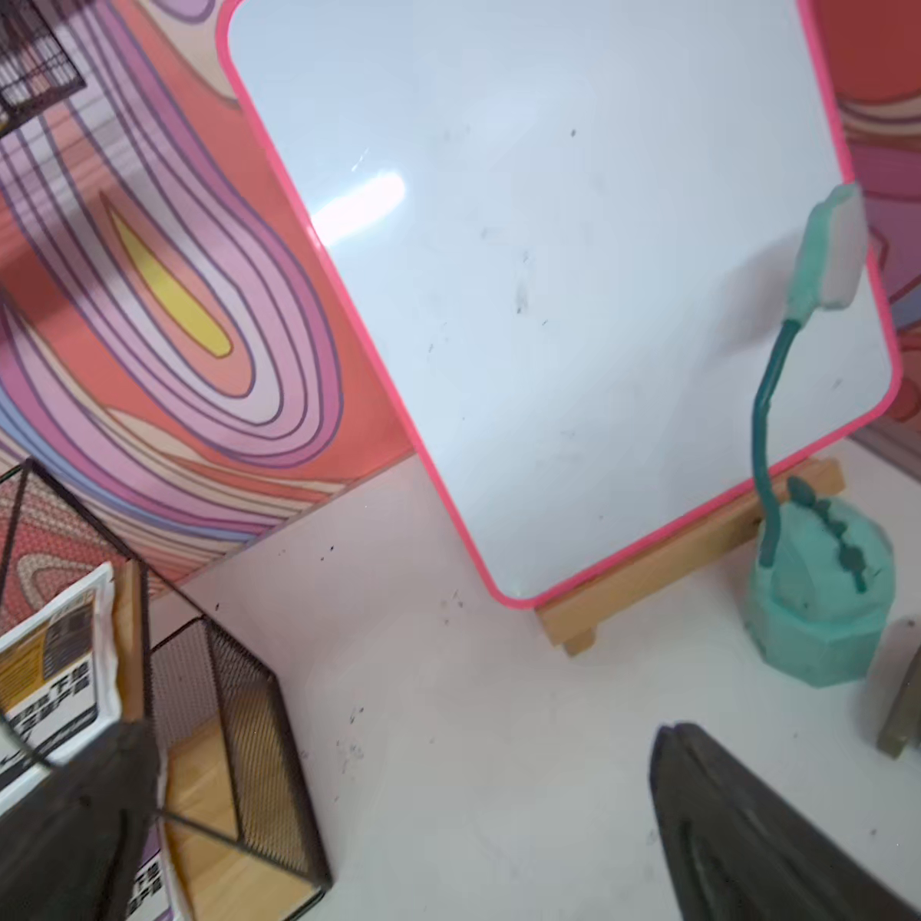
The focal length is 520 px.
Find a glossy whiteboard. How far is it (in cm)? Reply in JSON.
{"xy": [557, 170], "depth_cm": 28.6}
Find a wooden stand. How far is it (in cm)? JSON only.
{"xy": [726, 529], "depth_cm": 31.7}
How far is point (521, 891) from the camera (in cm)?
28.2
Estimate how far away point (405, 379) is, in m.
0.301
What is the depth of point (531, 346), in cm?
30.3
